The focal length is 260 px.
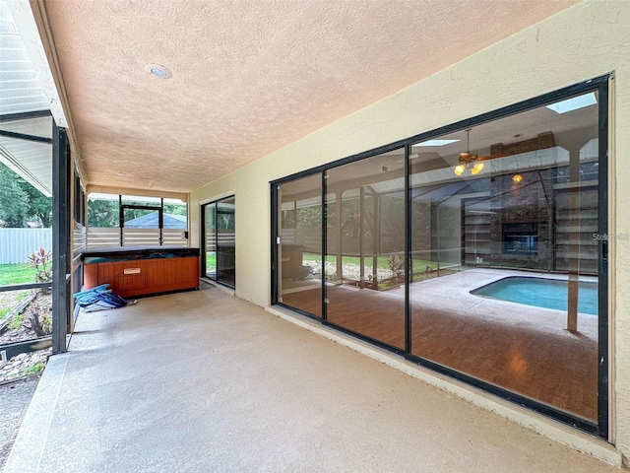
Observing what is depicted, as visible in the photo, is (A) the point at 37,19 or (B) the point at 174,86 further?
(B) the point at 174,86

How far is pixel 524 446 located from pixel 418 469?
70cm

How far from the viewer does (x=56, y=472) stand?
136 centimetres

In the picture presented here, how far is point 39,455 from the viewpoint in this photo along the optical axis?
1.46m

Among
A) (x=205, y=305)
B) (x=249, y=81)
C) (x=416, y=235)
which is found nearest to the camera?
(x=249, y=81)

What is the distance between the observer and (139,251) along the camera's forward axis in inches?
205

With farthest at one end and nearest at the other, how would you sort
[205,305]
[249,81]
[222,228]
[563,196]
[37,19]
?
1. [222,228]
2. [205,305]
3. [563,196]
4. [249,81]
5. [37,19]

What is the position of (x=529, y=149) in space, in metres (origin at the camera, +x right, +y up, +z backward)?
(3.30, 1.34, -4.00)

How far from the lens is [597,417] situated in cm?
160

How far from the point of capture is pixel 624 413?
56.4 inches

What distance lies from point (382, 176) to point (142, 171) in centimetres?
503

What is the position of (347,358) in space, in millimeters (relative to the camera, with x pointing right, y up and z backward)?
(339, -1250, -2668)

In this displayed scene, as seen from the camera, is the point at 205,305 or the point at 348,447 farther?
the point at 205,305

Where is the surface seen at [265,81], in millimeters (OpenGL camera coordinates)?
(-437, 1363, -2281)

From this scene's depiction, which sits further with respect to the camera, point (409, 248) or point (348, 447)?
point (409, 248)

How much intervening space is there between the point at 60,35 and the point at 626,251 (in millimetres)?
3695

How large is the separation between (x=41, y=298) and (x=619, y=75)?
510 cm

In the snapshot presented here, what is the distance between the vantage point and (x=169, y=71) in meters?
2.13

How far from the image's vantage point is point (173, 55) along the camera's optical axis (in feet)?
6.34

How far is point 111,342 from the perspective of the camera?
3.05 m

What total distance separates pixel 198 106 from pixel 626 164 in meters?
3.36

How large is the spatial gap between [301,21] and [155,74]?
1368mm

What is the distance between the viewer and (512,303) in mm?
4539
